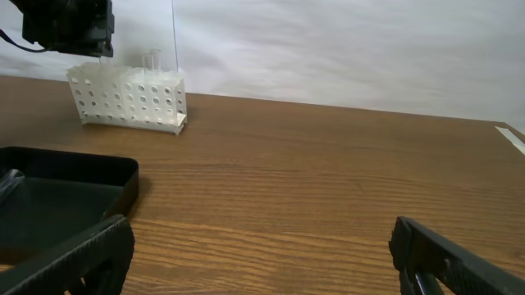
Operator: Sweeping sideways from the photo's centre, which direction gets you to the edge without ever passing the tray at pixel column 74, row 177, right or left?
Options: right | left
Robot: right
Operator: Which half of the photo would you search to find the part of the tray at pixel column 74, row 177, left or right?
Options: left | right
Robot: left
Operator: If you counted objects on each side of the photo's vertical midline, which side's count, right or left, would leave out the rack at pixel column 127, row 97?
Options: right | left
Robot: right
